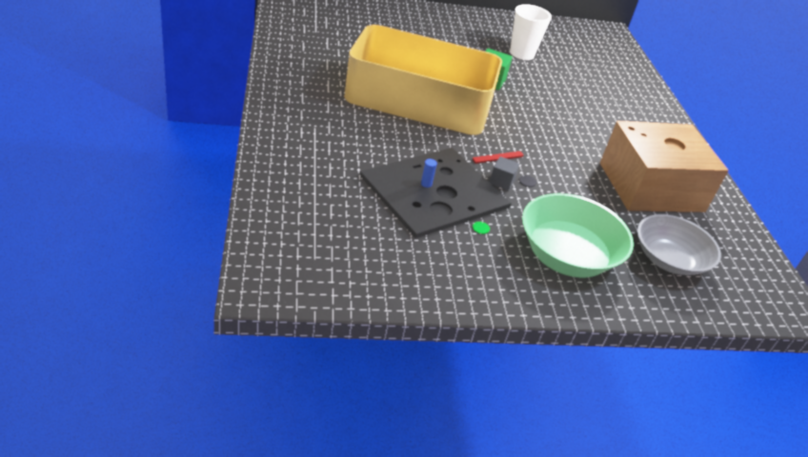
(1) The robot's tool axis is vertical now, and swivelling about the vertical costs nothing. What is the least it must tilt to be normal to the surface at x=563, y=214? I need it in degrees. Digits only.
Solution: 61
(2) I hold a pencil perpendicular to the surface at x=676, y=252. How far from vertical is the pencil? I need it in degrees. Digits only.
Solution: 0
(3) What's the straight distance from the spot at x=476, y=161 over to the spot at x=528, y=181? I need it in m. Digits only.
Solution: 0.08
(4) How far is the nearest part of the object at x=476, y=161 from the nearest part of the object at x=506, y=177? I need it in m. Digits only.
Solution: 0.03
